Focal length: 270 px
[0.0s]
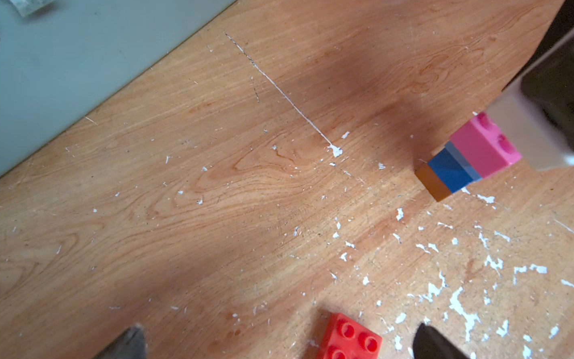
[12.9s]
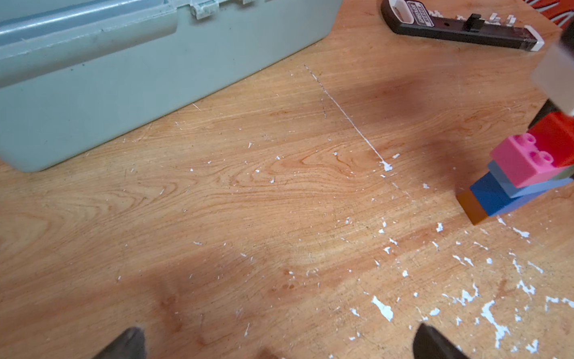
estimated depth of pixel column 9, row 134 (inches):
7.4
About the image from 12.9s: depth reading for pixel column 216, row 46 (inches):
10.4
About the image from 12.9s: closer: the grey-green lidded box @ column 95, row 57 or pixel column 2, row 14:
pixel column 2, row 14
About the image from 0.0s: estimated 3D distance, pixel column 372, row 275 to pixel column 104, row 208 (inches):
8.4
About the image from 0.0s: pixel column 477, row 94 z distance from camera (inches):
12.5
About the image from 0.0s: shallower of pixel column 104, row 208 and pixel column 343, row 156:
pixel column 104, row 208
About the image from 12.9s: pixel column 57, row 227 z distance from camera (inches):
8.3
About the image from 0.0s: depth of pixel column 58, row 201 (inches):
7.9
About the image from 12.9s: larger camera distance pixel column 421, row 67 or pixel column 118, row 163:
pixel column 421, row 67
